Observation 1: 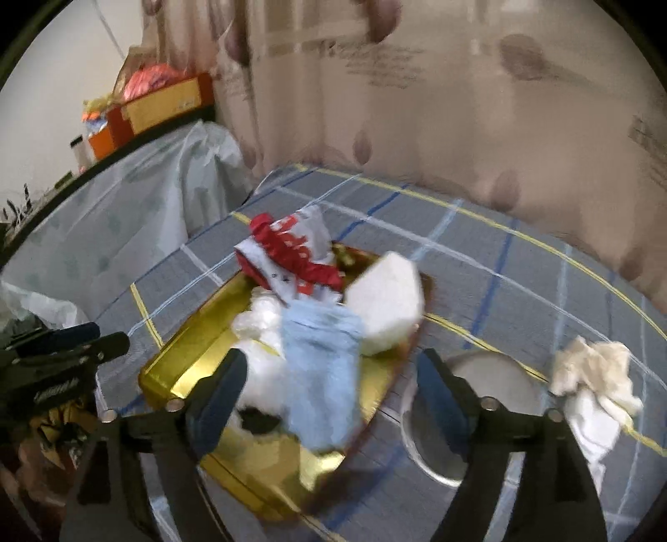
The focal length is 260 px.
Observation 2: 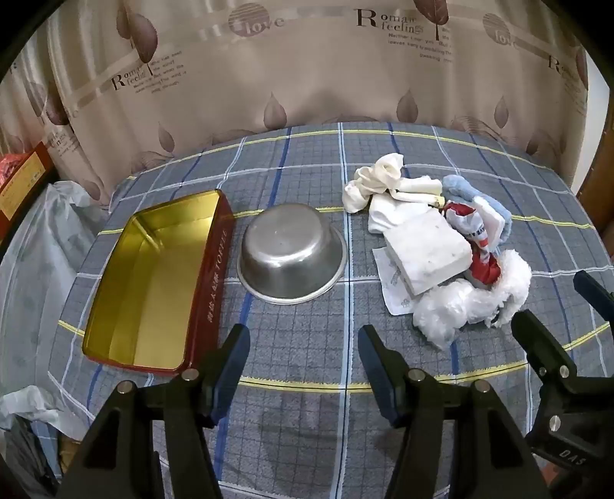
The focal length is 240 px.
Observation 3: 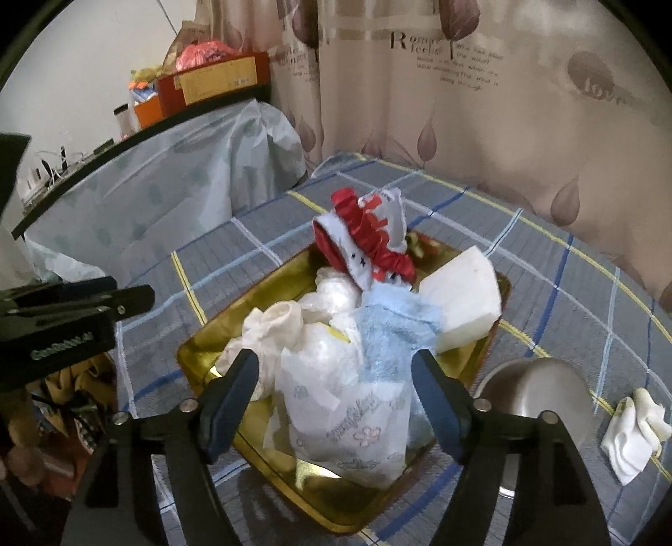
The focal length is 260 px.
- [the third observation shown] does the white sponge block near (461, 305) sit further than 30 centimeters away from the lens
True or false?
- False.
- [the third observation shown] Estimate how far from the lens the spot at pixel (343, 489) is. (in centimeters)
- 13.4 centimeters.
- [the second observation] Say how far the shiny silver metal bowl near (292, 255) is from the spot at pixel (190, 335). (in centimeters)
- 11.7 centimeters.
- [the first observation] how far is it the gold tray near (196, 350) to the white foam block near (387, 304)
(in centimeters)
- 18.6 centimeters.
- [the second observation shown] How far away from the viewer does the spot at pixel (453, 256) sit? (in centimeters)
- 17.7 centimeters.
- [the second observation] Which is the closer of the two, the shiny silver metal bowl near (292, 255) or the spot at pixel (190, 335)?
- The spot at pixel (190, 335).
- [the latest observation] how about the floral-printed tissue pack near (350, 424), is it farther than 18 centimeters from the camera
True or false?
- False.
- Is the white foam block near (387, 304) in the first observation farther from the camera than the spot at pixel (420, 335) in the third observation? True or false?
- True.
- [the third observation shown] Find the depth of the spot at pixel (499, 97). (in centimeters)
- 25.2 centimeters.
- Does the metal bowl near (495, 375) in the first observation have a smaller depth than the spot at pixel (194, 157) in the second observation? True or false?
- True.
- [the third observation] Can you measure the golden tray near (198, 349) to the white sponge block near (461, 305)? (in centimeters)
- 20.6 centimeters.
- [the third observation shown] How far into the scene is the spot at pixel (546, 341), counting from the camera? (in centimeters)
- 19.1 centimeters.
